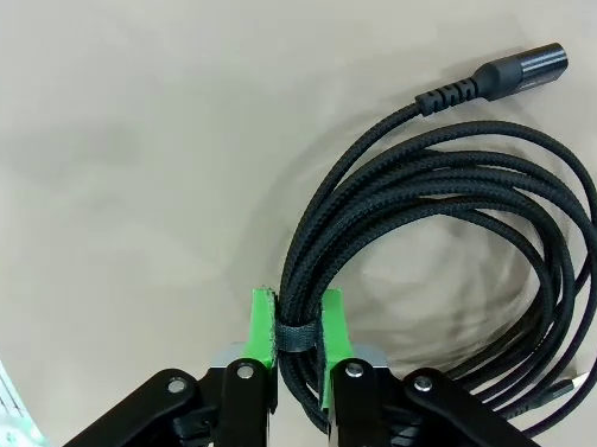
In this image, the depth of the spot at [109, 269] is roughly 0.18m.
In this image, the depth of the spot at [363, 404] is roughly 0.09m.
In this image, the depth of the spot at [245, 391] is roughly 0.09m.
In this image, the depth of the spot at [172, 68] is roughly 0.14m.
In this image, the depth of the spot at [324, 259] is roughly 0.13m.
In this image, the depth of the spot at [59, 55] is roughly 0.14m.
